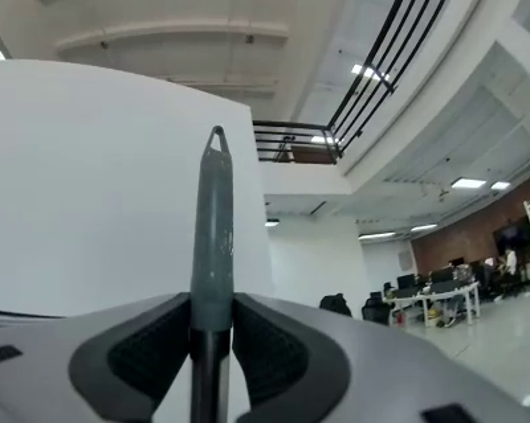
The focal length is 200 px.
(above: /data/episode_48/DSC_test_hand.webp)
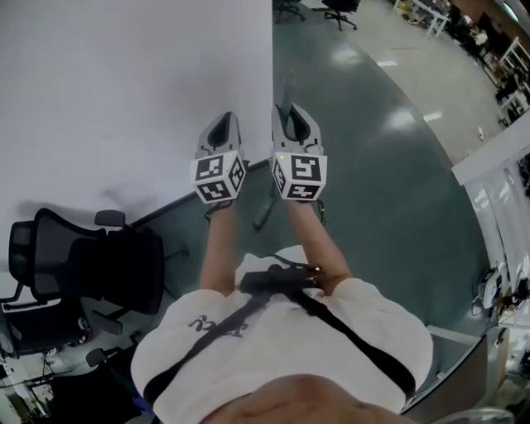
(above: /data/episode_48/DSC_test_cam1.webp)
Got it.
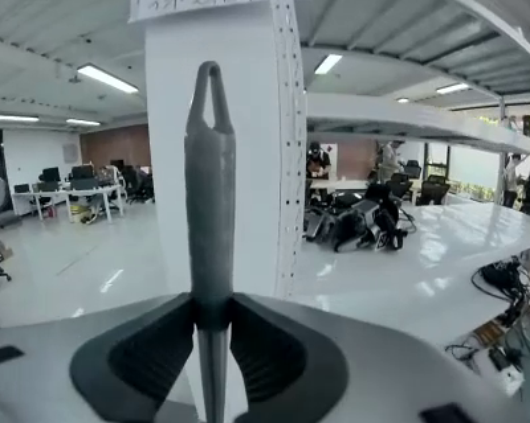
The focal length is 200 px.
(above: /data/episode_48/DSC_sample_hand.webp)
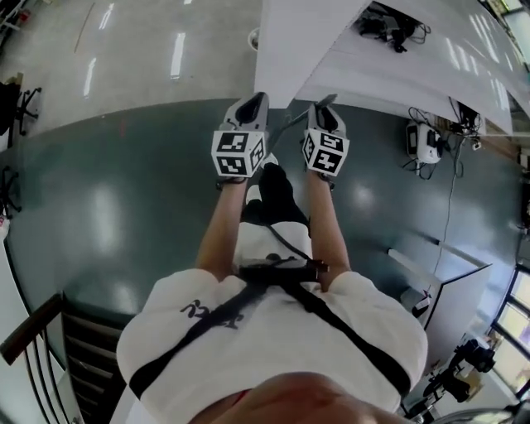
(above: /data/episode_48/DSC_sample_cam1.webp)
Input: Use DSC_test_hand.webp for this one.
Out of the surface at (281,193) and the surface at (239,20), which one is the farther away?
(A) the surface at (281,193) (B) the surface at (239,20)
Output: (B) the surface at (239,20)
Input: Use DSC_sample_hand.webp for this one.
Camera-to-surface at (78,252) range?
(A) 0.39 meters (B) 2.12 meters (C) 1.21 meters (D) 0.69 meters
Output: (B) 2.12 meters
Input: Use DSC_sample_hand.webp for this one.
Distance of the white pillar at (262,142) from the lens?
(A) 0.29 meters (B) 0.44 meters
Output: (A) 0.29 meters
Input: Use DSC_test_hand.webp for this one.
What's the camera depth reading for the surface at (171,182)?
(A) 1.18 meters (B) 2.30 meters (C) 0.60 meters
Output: (C) 0.60 meters
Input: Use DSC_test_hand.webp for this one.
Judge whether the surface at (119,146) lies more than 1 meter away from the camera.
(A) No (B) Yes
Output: (A) No
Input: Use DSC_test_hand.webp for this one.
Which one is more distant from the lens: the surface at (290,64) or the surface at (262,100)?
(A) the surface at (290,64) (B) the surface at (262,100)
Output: (B) the surface at (262,100)
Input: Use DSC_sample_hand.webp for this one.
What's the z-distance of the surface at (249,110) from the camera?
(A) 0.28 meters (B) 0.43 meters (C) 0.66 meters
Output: (A) 0.28 meters
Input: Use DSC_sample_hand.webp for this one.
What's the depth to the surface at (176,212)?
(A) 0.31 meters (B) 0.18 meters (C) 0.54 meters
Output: (A) 0.31 meters
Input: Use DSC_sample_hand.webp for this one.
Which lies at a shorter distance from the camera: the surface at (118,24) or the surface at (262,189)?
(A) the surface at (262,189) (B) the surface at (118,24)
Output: (A) the surface at (262,189)
